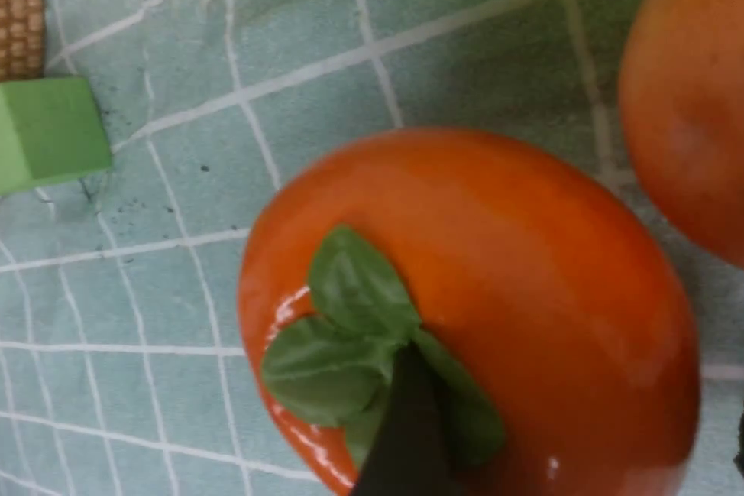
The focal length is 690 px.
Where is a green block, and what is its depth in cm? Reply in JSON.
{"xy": [29, 120], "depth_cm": 24.8}
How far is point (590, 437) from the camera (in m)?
0.092
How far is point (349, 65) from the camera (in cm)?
18.5
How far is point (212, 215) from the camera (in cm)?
23.7
